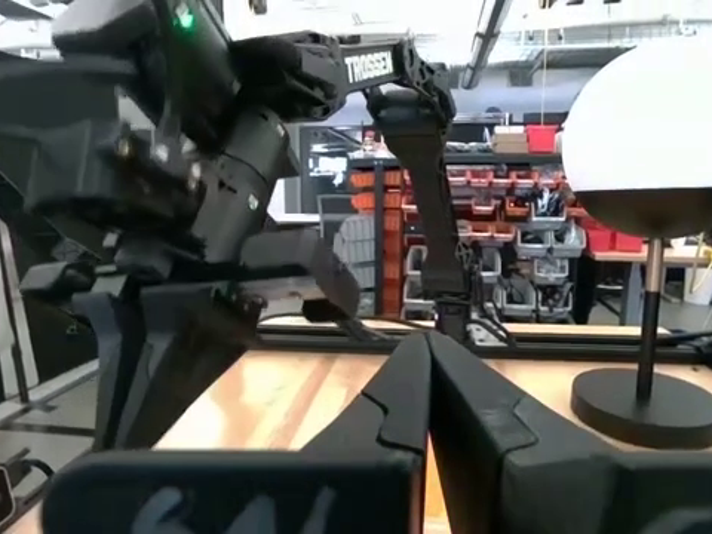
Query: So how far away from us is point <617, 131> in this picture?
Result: Approx. 447 mm.
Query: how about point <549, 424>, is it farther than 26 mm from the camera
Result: Yes.
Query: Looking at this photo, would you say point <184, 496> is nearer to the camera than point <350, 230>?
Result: Yes.
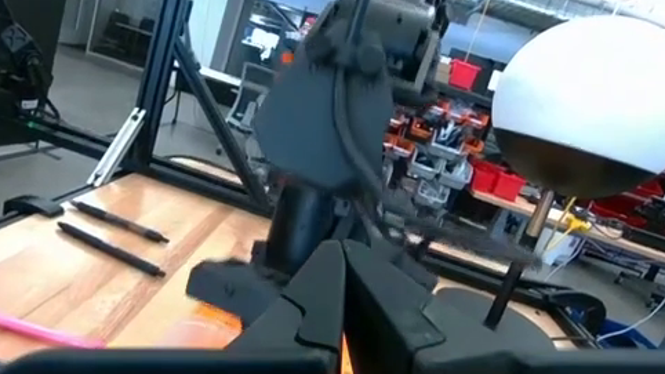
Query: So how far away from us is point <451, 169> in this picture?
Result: Approx. 2498 mm.
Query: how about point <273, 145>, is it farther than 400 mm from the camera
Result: No.
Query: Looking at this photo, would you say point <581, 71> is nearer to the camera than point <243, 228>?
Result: Yes.
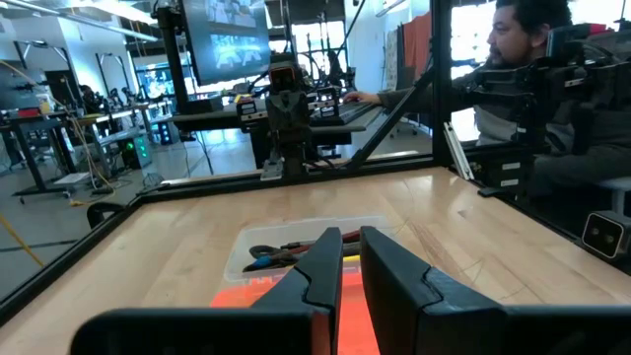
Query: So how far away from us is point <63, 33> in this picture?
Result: Approx. 3925 mm.
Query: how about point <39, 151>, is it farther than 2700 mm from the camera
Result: Yes.
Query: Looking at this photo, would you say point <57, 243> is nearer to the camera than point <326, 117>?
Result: No.
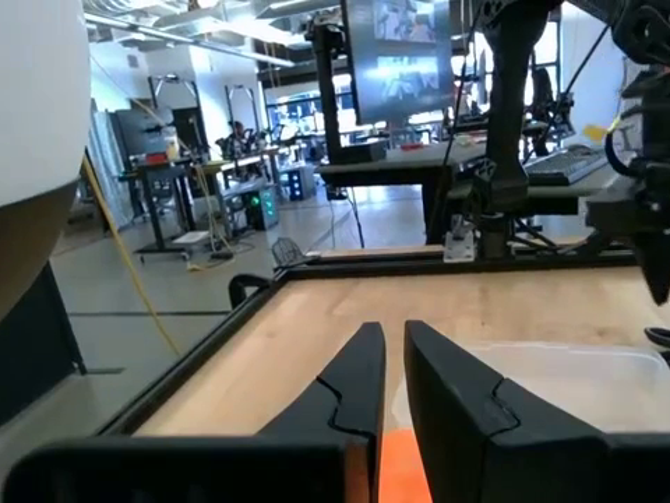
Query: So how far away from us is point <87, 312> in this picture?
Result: Approx. 3224 mm.
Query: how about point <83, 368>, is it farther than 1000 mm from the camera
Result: Yes.
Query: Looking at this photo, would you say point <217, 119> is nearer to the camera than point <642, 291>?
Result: No.
